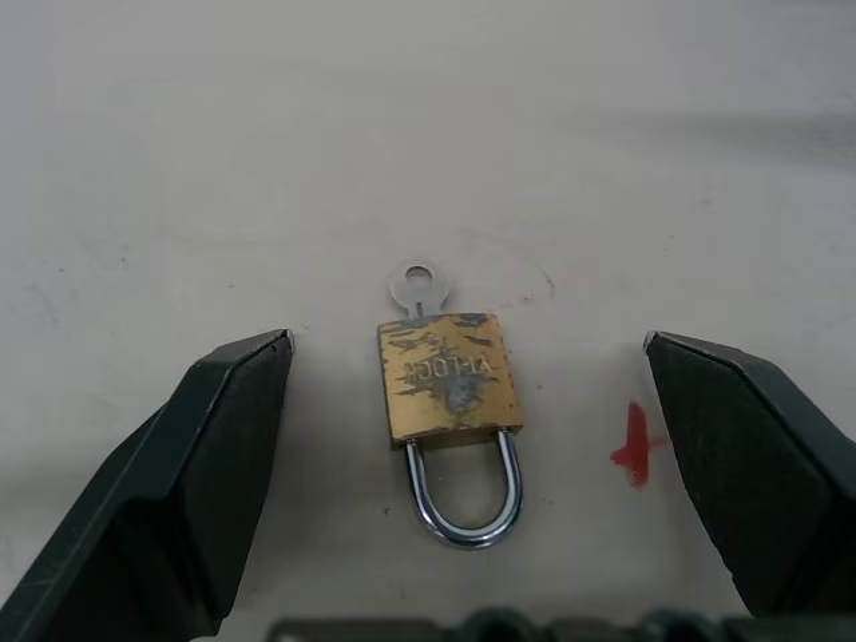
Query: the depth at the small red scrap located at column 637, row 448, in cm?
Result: 10.1cm.
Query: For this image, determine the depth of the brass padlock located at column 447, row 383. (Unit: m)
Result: 0.094m.
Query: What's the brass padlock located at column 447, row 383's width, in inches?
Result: 0.9in.
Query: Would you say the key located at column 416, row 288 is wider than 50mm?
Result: No.
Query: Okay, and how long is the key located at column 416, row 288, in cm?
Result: 5.7cm.
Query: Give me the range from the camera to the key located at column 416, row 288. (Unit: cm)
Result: 11.4cm.
